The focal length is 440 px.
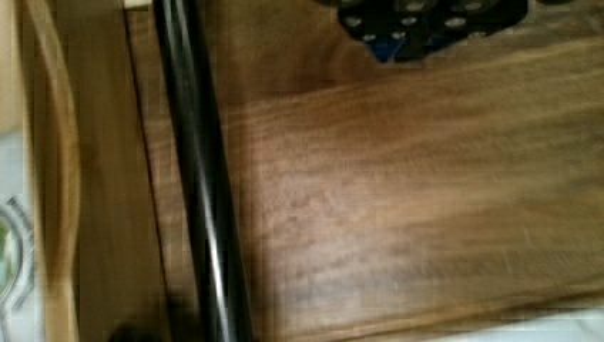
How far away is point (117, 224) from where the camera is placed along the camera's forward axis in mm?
210

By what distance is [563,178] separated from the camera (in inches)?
9.94

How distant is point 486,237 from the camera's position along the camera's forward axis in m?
0.252

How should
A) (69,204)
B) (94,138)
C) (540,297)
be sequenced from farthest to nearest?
1. (540,297)
2. (94,138)
3. (69,204)

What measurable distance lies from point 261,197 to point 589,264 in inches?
7.50

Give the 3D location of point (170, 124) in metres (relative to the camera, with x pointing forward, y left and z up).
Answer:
(0.268, 0.084, 0.025)

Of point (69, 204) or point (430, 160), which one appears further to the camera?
point (430, 160)

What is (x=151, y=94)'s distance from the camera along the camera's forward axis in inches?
10.64

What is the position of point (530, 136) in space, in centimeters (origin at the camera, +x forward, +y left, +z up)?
(25.5, -12.8, 1.8)

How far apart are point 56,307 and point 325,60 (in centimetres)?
18.8

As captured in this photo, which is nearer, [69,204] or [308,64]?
[69,204]

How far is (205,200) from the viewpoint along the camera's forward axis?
0.639ft

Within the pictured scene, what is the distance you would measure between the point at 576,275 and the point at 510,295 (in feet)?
0.126

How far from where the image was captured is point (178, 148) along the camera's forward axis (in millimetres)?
201

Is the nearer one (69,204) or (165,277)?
(69,204)

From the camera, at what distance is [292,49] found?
10.65 inches

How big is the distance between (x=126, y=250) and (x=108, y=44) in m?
0.112

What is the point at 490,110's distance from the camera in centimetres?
25.8

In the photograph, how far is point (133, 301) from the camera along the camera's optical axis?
0.693 feet

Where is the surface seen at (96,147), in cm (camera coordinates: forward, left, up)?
(20.4, 9.8, 0.9)

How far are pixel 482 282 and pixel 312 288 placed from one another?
9.6 centimetres

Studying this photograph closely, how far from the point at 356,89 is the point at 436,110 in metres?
0.049

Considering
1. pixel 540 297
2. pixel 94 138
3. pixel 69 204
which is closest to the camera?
pixel 69 204
